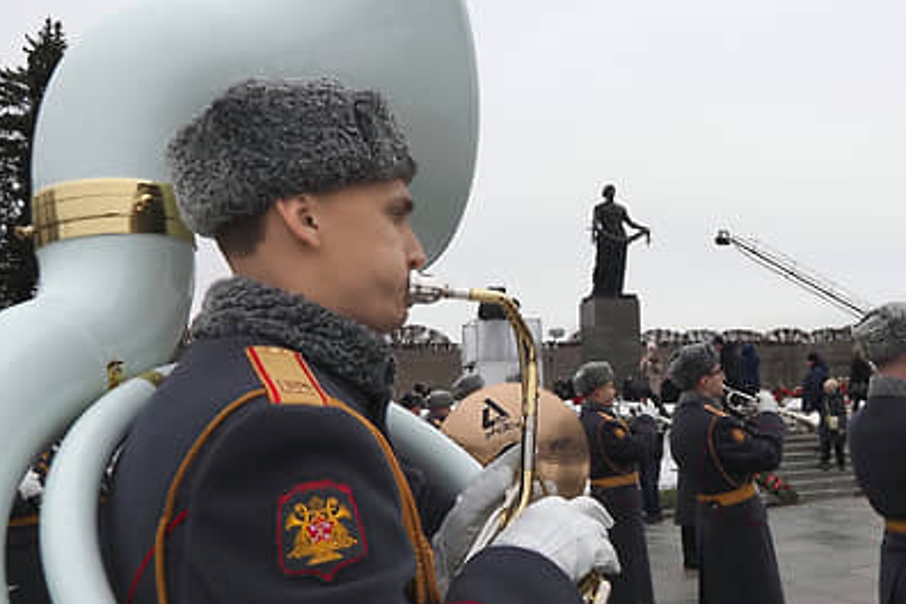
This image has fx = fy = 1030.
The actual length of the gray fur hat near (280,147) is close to 10.6 inches.
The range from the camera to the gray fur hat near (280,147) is 46.7 inches.
